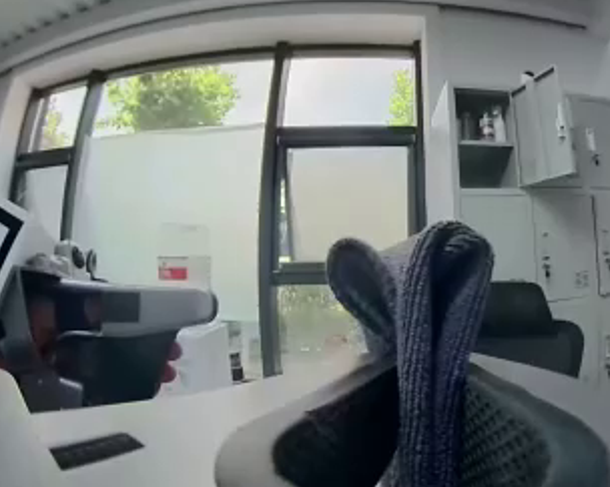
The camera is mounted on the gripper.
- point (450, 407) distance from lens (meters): 0.082
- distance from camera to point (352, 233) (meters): 1.971
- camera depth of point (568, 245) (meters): 0.886
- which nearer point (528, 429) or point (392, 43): point (528, 429)
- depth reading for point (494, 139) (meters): 1.067
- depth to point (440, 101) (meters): 1.170
